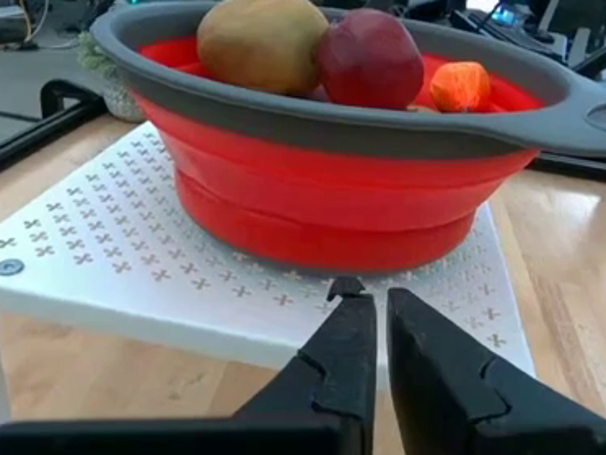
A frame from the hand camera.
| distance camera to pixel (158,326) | 19.4 centimetres |
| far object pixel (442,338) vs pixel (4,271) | pixel (4,271) |
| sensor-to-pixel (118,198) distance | 26.0 centimetres |
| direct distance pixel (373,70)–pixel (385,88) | 0.9 centimetres |
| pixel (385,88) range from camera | 21.8 centimetres |
